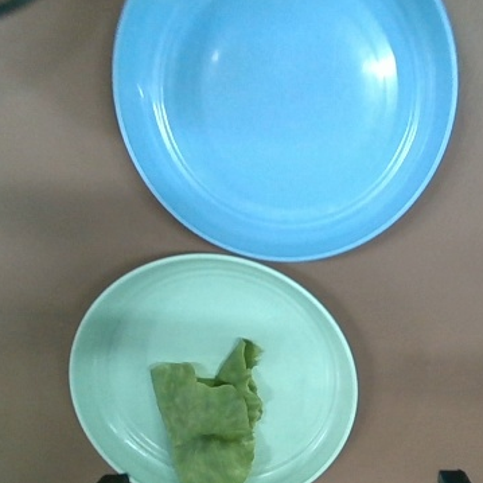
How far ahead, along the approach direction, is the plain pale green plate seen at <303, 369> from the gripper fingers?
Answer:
Close to 21.0 centimeters.
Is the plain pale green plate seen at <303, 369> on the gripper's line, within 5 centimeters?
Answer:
yes
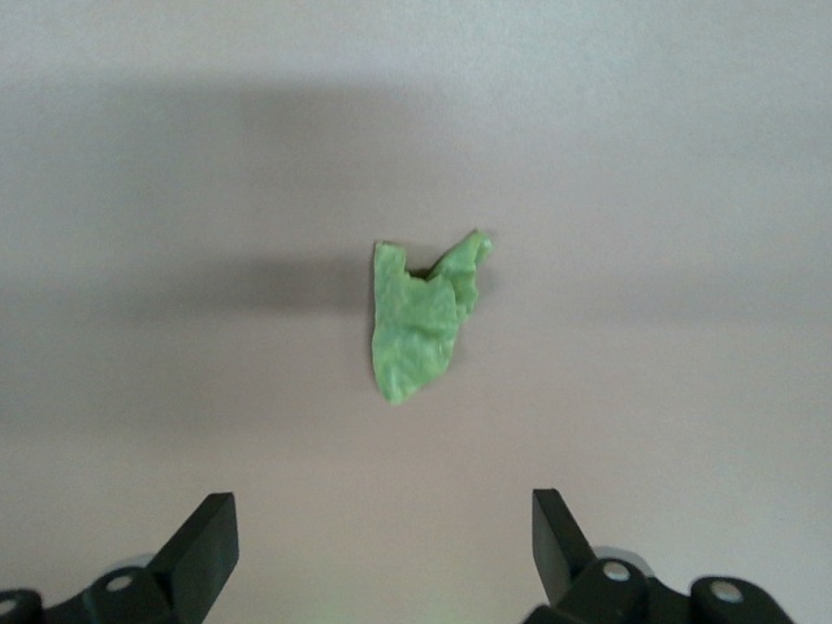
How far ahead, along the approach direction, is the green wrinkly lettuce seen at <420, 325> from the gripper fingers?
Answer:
Close to 18.0 centimeters.
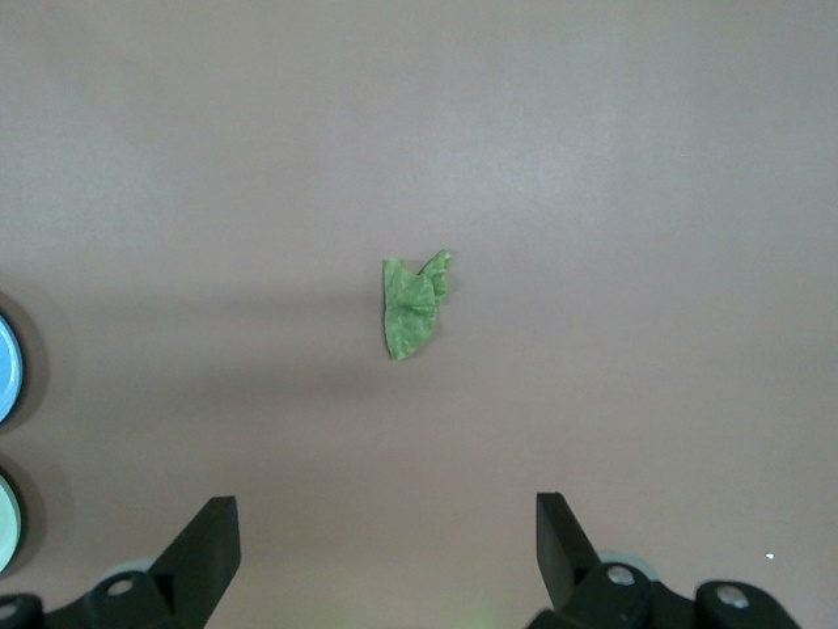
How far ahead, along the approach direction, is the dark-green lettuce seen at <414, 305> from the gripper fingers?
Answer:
Close to 41.5 centimeters.
